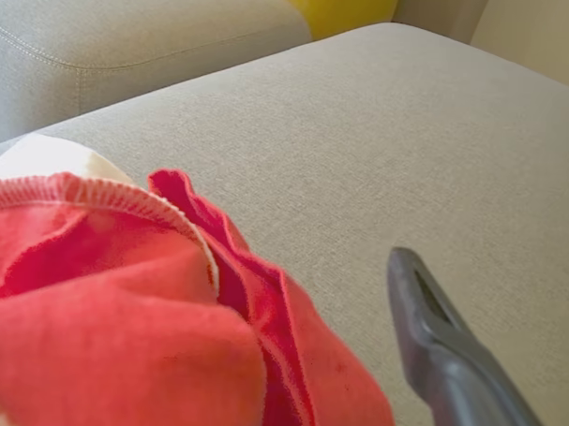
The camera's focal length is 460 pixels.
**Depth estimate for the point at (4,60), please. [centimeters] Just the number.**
57.2

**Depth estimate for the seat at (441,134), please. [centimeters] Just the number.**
48.0

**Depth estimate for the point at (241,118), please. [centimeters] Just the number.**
44.5

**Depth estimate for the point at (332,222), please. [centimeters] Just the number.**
35.2

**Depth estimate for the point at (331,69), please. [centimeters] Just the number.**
57.0

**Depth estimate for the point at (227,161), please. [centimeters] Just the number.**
38.6

